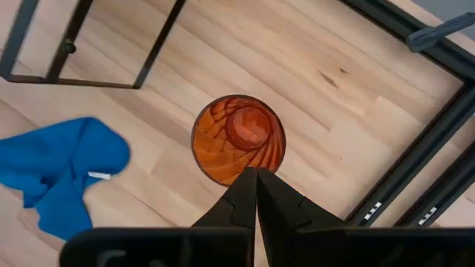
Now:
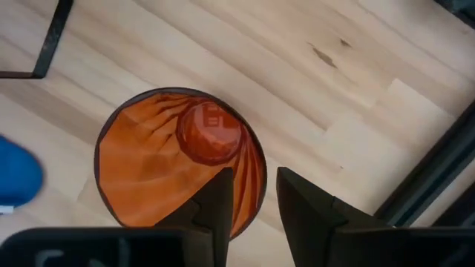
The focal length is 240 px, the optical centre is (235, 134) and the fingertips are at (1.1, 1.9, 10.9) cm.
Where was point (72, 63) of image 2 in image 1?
[158, 79]
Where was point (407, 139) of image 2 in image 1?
[390, 138]
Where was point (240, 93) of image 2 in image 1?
[269, 101]
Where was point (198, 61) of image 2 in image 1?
[241, 78]
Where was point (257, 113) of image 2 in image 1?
[281, 115]
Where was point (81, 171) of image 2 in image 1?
[154, 153]
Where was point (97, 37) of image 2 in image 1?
[176, 63]
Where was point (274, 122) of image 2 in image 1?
[292, 123]
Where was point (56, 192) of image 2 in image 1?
[136, 167]
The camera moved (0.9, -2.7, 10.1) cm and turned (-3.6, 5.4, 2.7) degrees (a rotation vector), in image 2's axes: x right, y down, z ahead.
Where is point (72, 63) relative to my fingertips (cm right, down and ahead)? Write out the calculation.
In image 1: (158, 79)
Lens distortion: small
With the camera's turn undone = (158, 79) rotated by (3.6, -5.4, -2.7) degrees = (128, 65)
Disparity in x = 128 − 72 = 56 px
Pixels from centre = 128 − 235 = -107 px
Depth = (focal length × move right − pixels from centre × move ahead) ÷ disparity = (240 × 0.9 − (-107) × 10.1) ÷ 56 = (216 − (-1080.7)) ÷ 56 = 1296.7 ÷ 56 = 23.2 cm
Right of the camera ≈ -15.9 cm
Down from the camera ≈ -7.0 cm
Offset = (right, down, depth) − fingertips = (-15.9, -7.0, 23.2) − (1.1, 1.9, 10.9) = (-17.0, -8.9, 12.3) cm
Between the fingers? no
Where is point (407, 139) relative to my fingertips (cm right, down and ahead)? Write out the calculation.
In image 1: (390, 138)
Lens distortion: small
With the camera's turn undone = (390, 138) rotated by (3.6, -5.4, -2.7) degrees = (360, 117)
Disparity in x = 360 − 407 = -47 px
Pixels from centre = 360 − 235 = 125 px
Depth = (focal length × move right − pixels from centre × move ahead) ÷ disparity = (240 × 0.9 − 125 × 10.1) ÷ (-47) = (216 − 1262.5) ÷ (-47) = -1046.5 ÷ (-47) = 22.3 cm
Right of the camera ≈ 16.2 cm
Down from the camera ≈ 0.4 cm
Offset = (right, down, depth) − fingertips = (16.2, 0.4, 22.3) − (1.1, 1.9, 10.9) = (15.1, -1.5, 11.4) cm
Between the fingers? no
